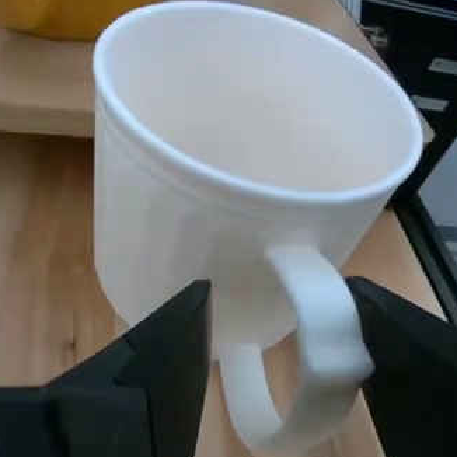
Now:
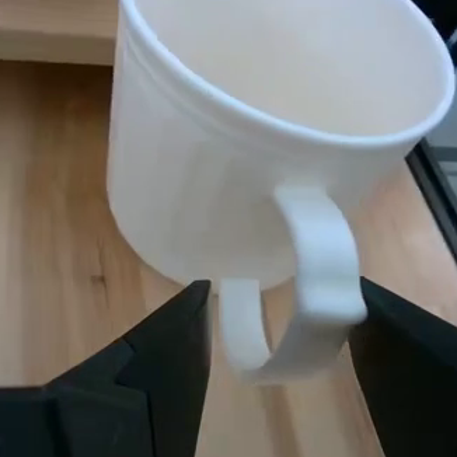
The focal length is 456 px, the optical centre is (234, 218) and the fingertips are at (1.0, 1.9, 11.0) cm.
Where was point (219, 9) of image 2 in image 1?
[193, 82]
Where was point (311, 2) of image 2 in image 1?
[284, 75]
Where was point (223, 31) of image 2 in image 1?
[198, 103]
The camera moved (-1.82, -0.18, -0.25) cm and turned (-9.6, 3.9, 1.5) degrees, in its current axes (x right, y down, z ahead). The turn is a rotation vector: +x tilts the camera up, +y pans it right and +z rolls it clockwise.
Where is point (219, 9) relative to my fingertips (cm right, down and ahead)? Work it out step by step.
Same point in image 1: (193, 82)
Lens distortion: small
Without the rotation = (193, 82) rotated by (9.6, -3.9, -1.5) degrees = (153, -7)
Disparity in x = 153 - 219 = -66 px
Pixels from centre = 153 - 234 = -81 px
Depth = (focal length · move right - pixels from centre · move ahead) / disparity = (456 · (-1.82) - (-81) · (-0.25)) / (-66) = (-829.92 - 20.25) / (-66) = -850.17 / (-66) = 12.9 cm
Right of the camera = (x - centre x) · depth / focal length = (219 - 234) · 12.9 / 456 = -0.4 cm
Down from the camera = (y - centre y) · depth / focal length = (9 - 218) · 12.9 / 456 = -5.9 cm
Offset = (right, down, depth) - fingertips = (-0.4, -5.9, 12.9) - (1.0, 1.9, 11.0) = (-1.4, -7.8, 1.9) cm
Would the fingertips close on that exact spot? no
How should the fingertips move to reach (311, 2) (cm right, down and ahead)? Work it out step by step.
Same point in image 1: (284, 75)
Lens distortion: small
Without the rotation = (284, 75) rotated by (9.6, -3.9, -1.5) degrees = (250, -14)
Disparity in x = 250 - 311 = -61 px
Pixels from centre = 250 - 234 = 16 px
Depth = (focal length · move right - pixels from centre · move ahead) / disparity = (456 · (-1.82) - 16 · (-0.25)) / (-61) = (-829.92 - (-4)) / (-61) = -825.92 / (-61) = 13.5 cm
Right of the camera = (x - centre x) · depth / focal length = (311 - 234) · 13.5 / 456 = 2.3 cm
Down from the camera = (y - centre y) · depth / focal length = (2 - 218) · 13.5 / 456 = -6.4 cm
Offset = (right, down, depth) - fingertips = (2.3, -6.4, 13.5) - (1.0, 1.9, 11.0) = (1.3, -8.3, 2.5) cm
Would the fingertips close on that exact spot? no
